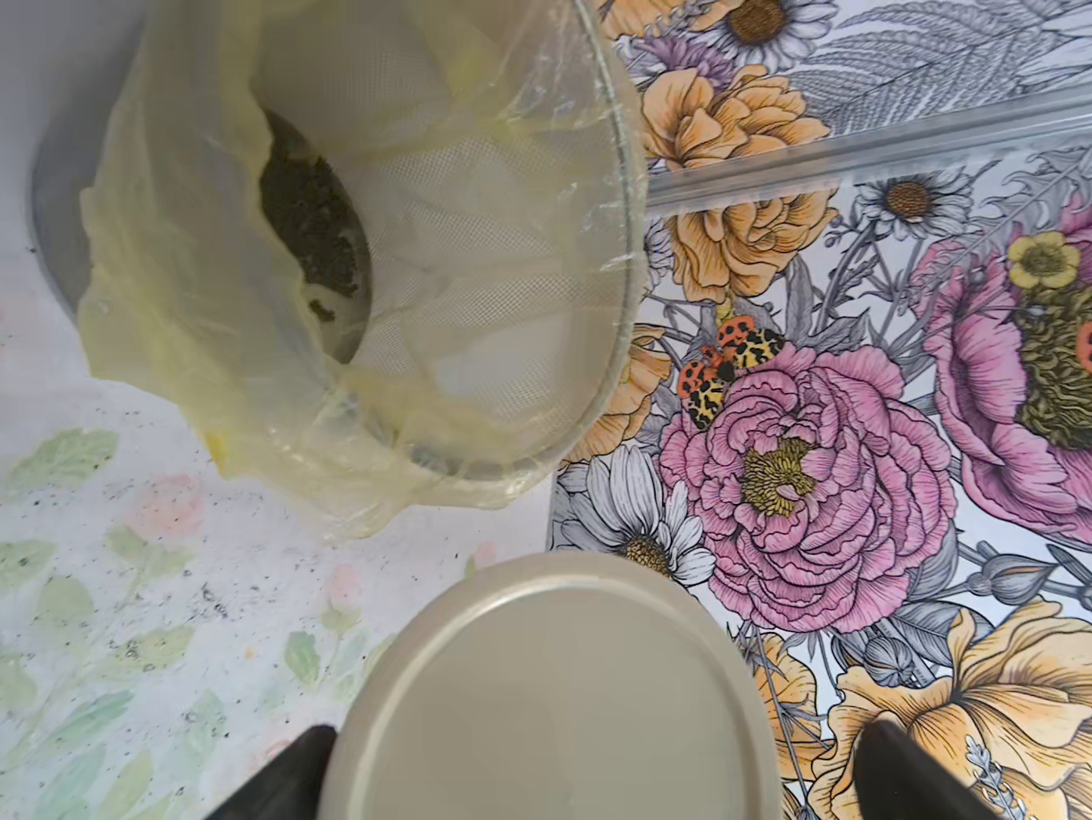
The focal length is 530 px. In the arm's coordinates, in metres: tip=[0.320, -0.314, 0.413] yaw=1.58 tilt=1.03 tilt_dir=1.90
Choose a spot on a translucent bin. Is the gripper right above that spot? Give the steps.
Translucent bin: at (588, 246)
Where the gripper would land: (24, 473)
Error right in the picture ≈ 0.246 m
Error up in the picture ≈ 0.131 m
Picture right, in the arm's axes = (cos(yaw), sin(yaw)) = (cos(1.58), sin(1.58)) = (-0.009, 1.000)
Picture up, in the arm's axes = (-sin(yaw), cos(yaw)) = (-1.000, -0.009)
Move = error right × picture right + error up × picture up = 0.246 × (-0.009, 1.000) + 0.131 × (-1.000, -0.009) = (-0.133, 0.245) m
Target = tip + move = (0.320, -0.314) + (-0.133, 0.245) = (0.187, -0.069) m
Length of the move = √((-0.133)² + 0.245²) = 0.279 m
Lined up (within 0.02 m)? 0.279 ≥ 0.02, so no
